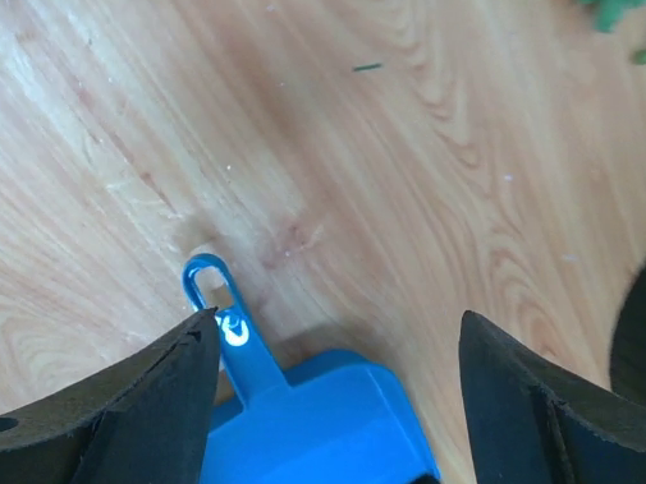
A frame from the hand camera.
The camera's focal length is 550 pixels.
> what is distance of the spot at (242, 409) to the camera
around 24.9 centimeters
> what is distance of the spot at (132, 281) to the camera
around 24.1 centimeters
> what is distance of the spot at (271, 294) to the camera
around 26.1 centimeters
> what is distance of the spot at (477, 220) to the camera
around 28.2 centimeters
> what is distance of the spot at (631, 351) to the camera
around 31.9 centimeters
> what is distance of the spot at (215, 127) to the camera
around 23.3 centimeters
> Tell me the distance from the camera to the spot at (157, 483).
around 9.7 centimeters
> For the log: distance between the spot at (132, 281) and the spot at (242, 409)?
around 7.5 centimeters
